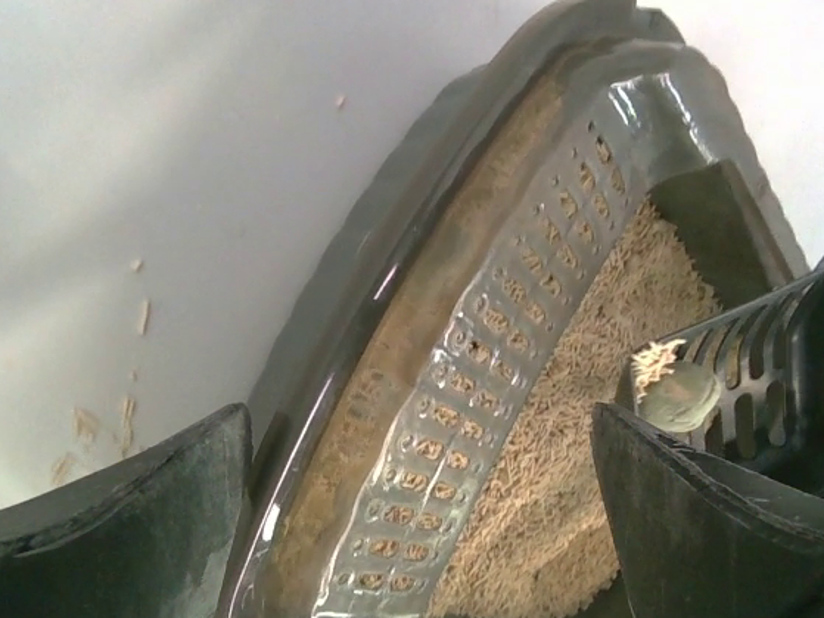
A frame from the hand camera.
Question: Distance the end effector must still advance to draw level with the black slotted scoop near (780,353)? Measure in cm.
Answer: 5.9 centimeters

Question: Looking at the image, how far left or right of the fingertips is the black slotted scoop near (780,353)? Measure in cm.
Answer: right: 14.1 centimeters

